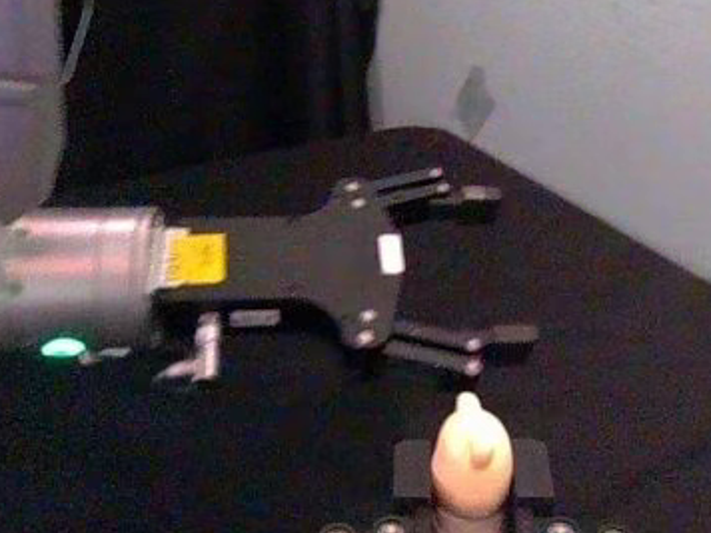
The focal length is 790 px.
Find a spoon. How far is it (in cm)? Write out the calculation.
Position in the image: (468, 466)
Edge pixels: (435, 506), (501, 507)
Apparent size = sqrt((501 - 435)^2 + (507 - 506)^2) = 66 px
True size ≈ 1.2 cm
Distance from the camera = focal length * true size / apparent size = 790 * 1.2 / 66 = 14.4 cm
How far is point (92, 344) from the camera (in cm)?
29.9
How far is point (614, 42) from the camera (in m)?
0.596
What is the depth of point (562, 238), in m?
0.620
